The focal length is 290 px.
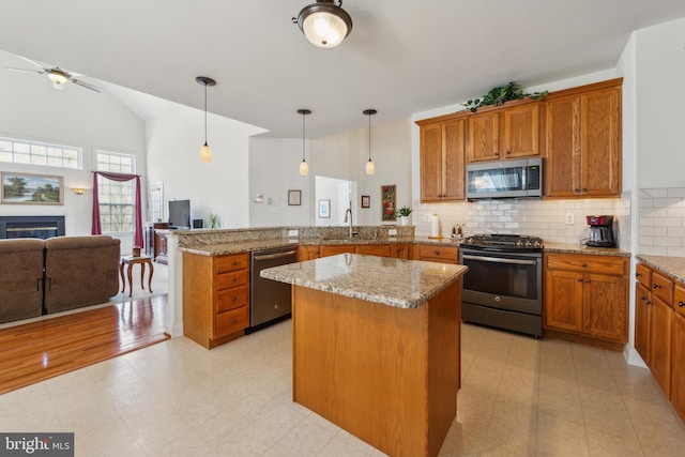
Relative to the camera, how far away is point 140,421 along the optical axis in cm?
175

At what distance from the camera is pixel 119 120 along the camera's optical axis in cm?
841

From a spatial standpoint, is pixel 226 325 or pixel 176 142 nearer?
pixel 226 325

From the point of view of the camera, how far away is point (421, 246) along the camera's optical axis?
11.5 feet

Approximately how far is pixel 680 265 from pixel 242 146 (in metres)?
6.13

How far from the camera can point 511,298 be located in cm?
291

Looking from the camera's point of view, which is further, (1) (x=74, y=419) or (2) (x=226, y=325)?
(2) (x=226, y=325)

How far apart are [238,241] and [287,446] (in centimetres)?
246

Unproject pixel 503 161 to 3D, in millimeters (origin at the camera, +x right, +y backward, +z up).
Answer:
(1776, -3197, 743)

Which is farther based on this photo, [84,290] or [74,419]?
[84,290]

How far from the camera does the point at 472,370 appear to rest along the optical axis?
2.30 metres

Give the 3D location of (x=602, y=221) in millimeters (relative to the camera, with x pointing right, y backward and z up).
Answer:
(2447, -2734, 71)

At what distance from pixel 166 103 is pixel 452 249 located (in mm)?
8109

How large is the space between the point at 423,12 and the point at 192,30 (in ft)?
5.55

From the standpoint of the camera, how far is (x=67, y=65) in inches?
106

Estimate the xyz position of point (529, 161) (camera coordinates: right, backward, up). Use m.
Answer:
(1.96, -3.04, 0.71)

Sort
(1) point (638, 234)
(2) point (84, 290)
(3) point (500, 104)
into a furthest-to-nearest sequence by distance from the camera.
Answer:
(2) point (84, 290) > (3) point (500, 104) > (1) point (638, 234)

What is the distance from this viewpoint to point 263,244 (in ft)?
11.0

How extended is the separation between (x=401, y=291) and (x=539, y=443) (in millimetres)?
1229

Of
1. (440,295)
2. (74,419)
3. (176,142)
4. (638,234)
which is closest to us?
(440,295)

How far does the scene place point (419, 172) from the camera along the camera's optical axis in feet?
12.8

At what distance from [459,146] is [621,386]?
8.57 feet

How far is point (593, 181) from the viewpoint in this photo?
2766 millimetres
